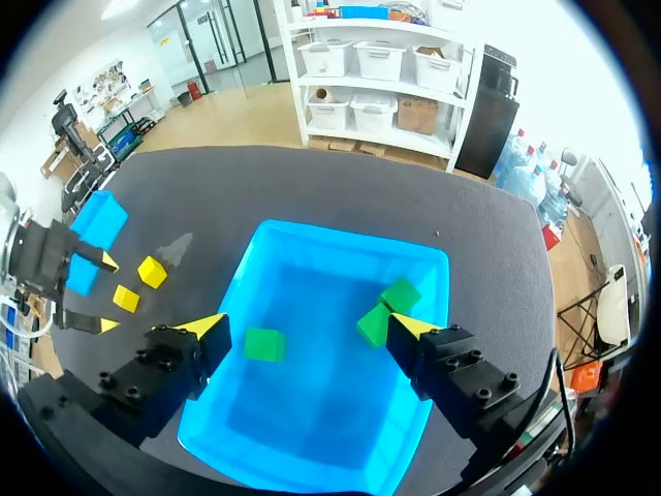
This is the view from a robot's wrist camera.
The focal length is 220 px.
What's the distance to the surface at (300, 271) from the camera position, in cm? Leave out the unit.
23.9
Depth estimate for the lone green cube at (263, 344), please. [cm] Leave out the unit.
17.3
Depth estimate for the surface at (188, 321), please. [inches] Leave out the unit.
8.9
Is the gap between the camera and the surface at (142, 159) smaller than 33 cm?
No
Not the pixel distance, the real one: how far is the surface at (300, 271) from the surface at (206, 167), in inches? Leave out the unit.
12.5
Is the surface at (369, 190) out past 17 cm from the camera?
Yes
